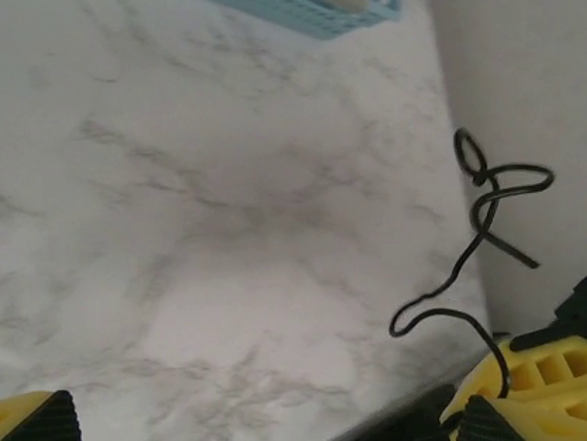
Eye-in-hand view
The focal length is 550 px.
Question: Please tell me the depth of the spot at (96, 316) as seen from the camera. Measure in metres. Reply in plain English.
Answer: From the lens, the spot at (96, 316) is about 0.322 m away.

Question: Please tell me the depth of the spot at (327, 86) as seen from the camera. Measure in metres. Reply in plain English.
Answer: From the lens, the spot at (327, 86) is about 0.558 m away.

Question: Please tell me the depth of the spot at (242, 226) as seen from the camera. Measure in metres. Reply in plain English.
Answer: From the lens, the spot at (242, 226) is about 0.431 m away.

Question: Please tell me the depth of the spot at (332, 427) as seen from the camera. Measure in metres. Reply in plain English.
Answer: From the lens, the spot at (332, 427) is about 0.469 m away.

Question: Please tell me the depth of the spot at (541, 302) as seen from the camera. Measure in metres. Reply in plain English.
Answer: From the lens, the spot at (541, 302) is about 0.776 m away.

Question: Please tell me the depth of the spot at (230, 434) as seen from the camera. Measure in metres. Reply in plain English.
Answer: From the lens, the spot at (230, 434) is about 0.382 m away.

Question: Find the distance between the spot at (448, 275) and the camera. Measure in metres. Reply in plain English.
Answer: In this image, the depth of the spot at (448, 275) is roughly 0.684 m.

